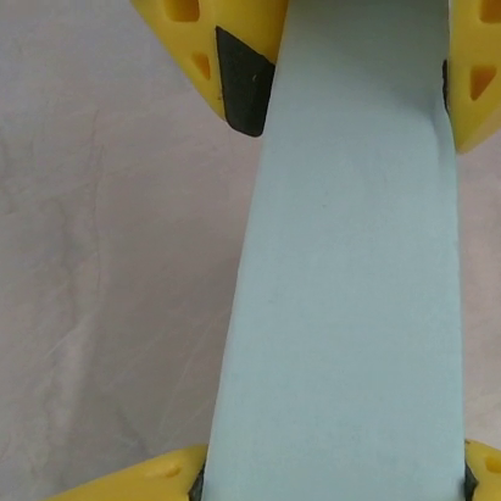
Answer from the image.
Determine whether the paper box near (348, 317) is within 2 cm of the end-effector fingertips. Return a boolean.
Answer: false
